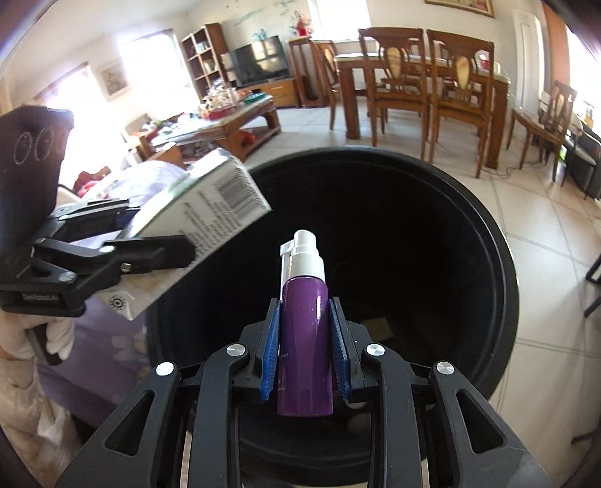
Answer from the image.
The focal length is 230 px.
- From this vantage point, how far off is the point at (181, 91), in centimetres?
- Around 333.7 cm.
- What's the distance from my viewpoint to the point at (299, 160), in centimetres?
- Looks like 24.5 cm.
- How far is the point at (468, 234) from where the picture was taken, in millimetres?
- It's 166 mm away.
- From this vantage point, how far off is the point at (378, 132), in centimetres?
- 195.8 cm, roughly.
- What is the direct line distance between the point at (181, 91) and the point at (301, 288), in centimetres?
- Roughly 509.7 cm in a straight line.
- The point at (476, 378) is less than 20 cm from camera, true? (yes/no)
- Yes.
